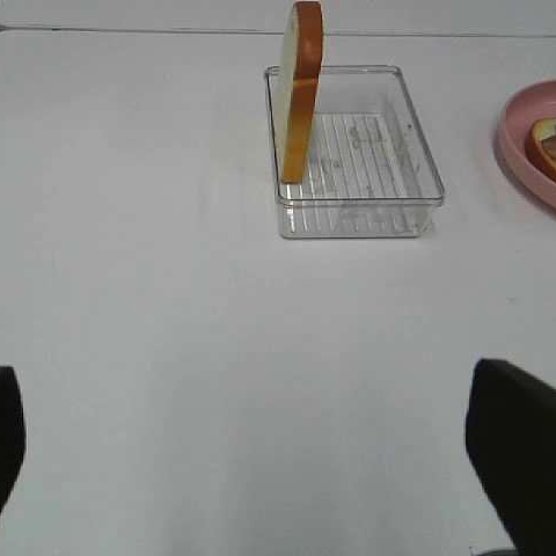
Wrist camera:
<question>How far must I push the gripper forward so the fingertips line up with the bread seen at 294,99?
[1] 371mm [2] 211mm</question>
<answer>[1] 371mm</answer>
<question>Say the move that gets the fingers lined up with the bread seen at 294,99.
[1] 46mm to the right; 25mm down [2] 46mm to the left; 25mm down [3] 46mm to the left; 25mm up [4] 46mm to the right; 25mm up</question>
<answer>[4] 46mm to the right; 25mm up</answer>
